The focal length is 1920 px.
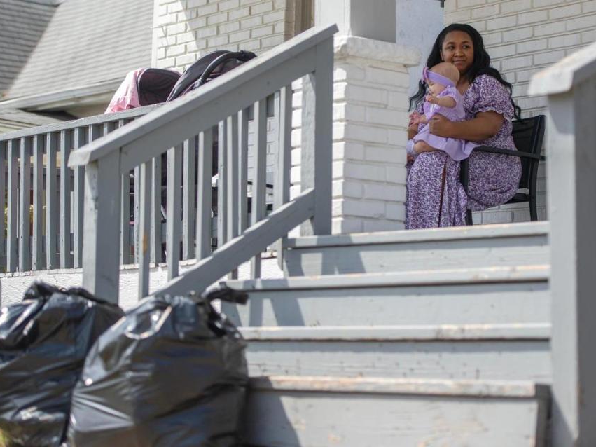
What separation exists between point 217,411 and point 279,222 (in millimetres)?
2354

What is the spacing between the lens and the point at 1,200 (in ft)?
36.6

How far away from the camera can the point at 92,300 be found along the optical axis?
21.7ft

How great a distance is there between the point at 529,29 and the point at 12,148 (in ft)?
10.9

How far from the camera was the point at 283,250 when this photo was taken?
8.25 metres

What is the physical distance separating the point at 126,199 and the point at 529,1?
3.84 m

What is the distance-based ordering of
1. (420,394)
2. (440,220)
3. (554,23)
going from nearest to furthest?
(420,394), (440,220), (554,23)

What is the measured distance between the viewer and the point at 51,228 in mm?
10465

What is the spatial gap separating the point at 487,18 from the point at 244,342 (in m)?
6.65

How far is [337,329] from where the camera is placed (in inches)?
260

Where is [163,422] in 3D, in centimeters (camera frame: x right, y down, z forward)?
(-40, 59, 573)

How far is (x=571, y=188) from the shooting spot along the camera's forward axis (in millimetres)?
5217

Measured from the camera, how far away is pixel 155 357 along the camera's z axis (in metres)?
5.72

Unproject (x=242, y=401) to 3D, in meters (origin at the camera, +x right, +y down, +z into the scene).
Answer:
(-0.17, 0.56, 6.07)

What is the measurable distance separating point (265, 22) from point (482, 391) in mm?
9809

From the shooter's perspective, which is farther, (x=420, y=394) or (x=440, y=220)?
(x=440, y=220)

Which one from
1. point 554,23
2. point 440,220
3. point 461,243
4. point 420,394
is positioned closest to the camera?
point 420,394

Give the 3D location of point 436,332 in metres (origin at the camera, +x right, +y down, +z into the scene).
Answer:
(0.44, 0.35, 6.12)

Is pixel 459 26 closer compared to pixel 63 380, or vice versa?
pixel 63 380

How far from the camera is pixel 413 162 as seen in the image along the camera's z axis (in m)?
10.4

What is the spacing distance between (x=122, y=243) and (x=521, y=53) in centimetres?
337

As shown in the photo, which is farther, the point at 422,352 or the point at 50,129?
the point at 50,129

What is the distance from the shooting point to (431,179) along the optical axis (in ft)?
33.0
